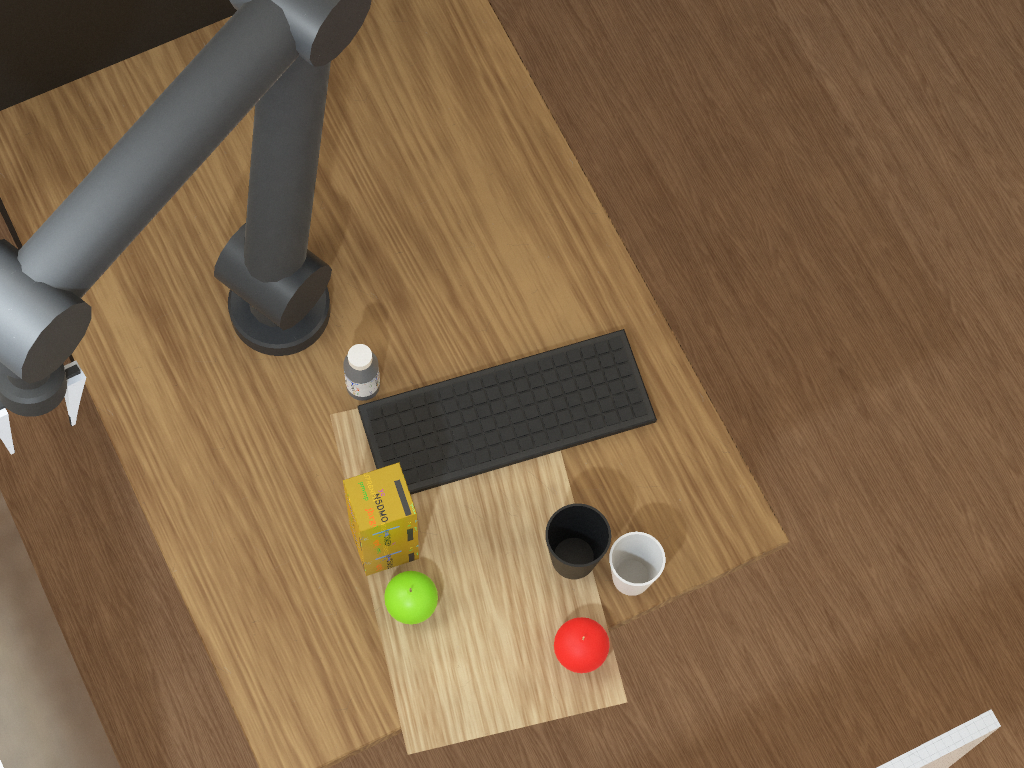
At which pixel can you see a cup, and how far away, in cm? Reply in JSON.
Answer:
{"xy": [577, 539], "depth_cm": 264.2}

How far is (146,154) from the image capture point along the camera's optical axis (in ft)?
6.860

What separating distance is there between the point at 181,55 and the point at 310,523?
68.6 cm

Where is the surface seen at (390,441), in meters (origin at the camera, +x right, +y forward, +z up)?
(-0.153, 2.669, -0.072)

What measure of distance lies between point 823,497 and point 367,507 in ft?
4.542

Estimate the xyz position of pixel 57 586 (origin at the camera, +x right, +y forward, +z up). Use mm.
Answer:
(-761, 3547, -339)

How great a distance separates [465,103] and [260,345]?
17.63 inches

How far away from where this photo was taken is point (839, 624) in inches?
140.25

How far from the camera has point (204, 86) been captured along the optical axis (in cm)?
210.6

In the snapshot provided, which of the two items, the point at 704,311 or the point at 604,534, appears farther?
the point at 704,311

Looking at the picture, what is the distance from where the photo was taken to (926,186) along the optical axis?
3.848 metres

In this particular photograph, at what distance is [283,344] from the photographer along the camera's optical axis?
105.88 inches

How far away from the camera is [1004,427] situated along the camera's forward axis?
12.113 ft

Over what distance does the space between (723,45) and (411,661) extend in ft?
5.708

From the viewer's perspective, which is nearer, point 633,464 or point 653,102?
point 633,464

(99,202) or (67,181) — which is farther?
(67,181)

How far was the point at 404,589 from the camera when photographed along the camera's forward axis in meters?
2.556

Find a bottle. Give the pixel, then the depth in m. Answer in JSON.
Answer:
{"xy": [361, 373], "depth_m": 2.624}

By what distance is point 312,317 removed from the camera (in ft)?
8.867
